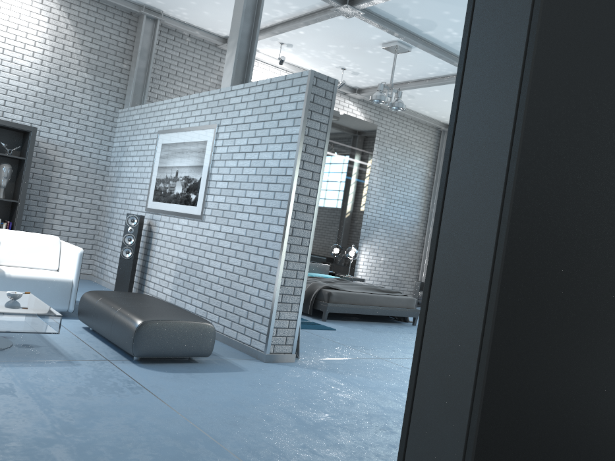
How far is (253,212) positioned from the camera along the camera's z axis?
534 centimetres

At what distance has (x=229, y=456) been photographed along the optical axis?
2.78m

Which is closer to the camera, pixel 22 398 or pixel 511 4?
pixel 511 4

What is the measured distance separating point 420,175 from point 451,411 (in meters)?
12.4

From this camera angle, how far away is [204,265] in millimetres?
5920

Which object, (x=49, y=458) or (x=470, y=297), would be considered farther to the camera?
(x=49, y=458)

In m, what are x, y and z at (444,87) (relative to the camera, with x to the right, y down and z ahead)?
(2.35, -2.45, 10.01)

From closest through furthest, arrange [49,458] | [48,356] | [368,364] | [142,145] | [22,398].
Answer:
[49,458]
[22,398]
[48,356]
[368,364]
[142,145]

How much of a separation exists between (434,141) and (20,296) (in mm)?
10089

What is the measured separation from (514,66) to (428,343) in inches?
9.3

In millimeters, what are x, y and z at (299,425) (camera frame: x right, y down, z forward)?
(-46, 1136, 3405)

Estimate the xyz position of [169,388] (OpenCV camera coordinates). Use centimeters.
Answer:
(-88, 101, 372)

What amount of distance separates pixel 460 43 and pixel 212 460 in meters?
6.75

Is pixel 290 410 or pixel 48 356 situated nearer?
pixel 290 410

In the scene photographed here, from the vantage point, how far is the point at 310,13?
7585 millimetres

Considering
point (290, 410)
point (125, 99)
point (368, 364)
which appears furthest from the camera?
point (125, 99)

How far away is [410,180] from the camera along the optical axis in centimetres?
1241

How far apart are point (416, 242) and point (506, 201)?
12.4 m

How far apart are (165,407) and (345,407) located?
123 cm

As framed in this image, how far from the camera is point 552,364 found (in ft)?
1.67

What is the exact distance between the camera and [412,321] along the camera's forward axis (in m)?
9.47

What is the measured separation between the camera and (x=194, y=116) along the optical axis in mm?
6544

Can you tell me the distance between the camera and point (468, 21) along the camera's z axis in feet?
1.66
